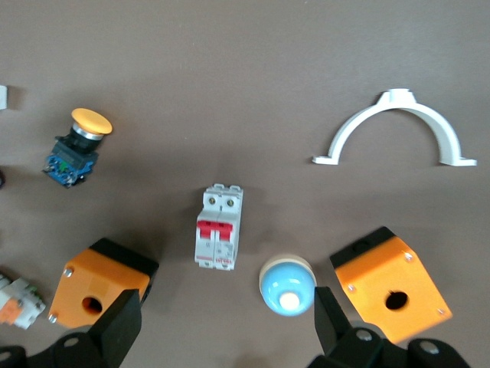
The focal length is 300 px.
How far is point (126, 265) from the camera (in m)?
0.32
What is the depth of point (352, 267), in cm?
29.0
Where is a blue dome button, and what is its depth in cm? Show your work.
Pixel: (285, 284)
Endpoints: (287, 254), (287, 316)
Size in the image = 316 - 254 = 62 px
Real size ≈ 6.4 cm
Distance = focal length * real size / size in the image = 300 * 6.4 / 62 = 31.0 cm
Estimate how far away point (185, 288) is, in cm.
35.7
